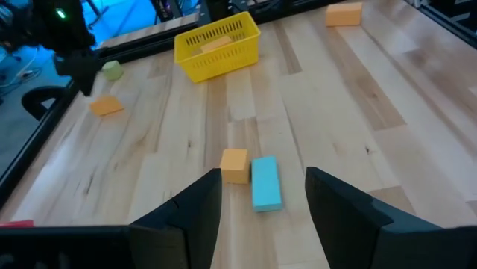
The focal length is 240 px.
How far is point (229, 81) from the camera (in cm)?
43.1
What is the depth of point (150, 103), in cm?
44.8
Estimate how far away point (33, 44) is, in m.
0.339
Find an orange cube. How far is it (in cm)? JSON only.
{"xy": [235, 164], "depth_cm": 27.1}
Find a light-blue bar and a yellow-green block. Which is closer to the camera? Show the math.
Light-blue bar: pixel (266, 183), depth ≈ 26.2 cm
Yellow-green block: pixel (112, 70), depth ≈ 53.5 cm
Comparison: 26.2 < 53.5
Closer: light-blue bar
